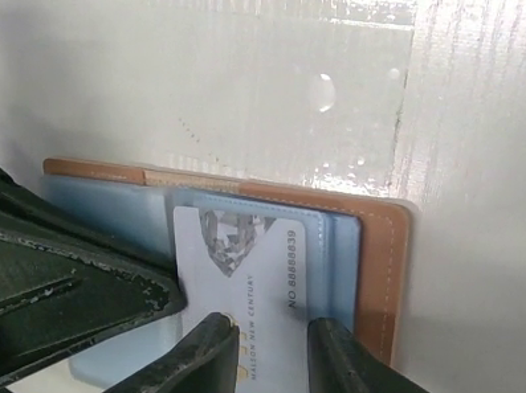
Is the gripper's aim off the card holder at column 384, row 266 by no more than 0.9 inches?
no
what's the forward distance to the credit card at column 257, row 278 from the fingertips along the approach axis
2.4 centimetres
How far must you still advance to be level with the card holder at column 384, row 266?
1.4 centimetres
